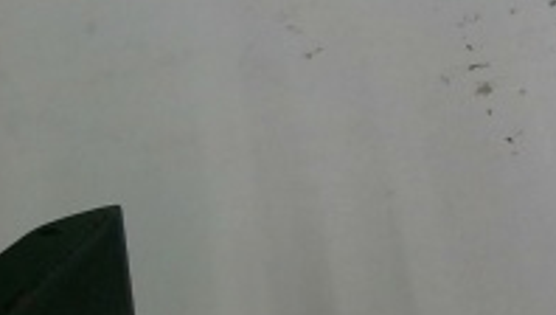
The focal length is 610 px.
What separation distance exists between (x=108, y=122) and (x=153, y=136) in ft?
0.059

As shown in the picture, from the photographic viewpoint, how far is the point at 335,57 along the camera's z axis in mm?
240

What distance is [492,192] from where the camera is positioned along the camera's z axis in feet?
0.698

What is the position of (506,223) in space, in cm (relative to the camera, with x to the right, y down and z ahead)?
(8.1, 2.3, 20.7)

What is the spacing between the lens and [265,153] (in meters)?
0.226

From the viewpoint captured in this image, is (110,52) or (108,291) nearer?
(108,291)

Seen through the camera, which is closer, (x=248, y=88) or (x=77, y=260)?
(x=77, y=260)

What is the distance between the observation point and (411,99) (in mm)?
230

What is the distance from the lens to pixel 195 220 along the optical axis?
0.218 meters

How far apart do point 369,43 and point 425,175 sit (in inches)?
2.32

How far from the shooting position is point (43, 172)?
22.9 centimetres

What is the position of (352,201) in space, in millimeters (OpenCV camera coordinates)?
(27, 16, 216)

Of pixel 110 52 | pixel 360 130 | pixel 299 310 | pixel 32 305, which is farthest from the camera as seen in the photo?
pixel 110 52

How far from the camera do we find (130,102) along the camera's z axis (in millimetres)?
238

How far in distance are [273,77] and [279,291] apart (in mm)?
82

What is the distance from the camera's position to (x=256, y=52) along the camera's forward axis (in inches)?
9.57

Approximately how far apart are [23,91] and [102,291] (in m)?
0.176

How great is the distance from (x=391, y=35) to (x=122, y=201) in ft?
0.392

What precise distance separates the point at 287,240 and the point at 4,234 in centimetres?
9.7

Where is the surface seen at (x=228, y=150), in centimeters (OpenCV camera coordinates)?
(-1.7, -0.2, 22.7)

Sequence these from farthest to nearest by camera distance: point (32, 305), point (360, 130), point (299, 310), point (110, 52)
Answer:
1. point (110, 52)
2. point (360, 130)
3. point (299, 310)
4. point (32, 305)

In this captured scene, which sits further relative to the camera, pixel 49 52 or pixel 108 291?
pixel 49 52

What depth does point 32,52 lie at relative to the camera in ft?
0.821
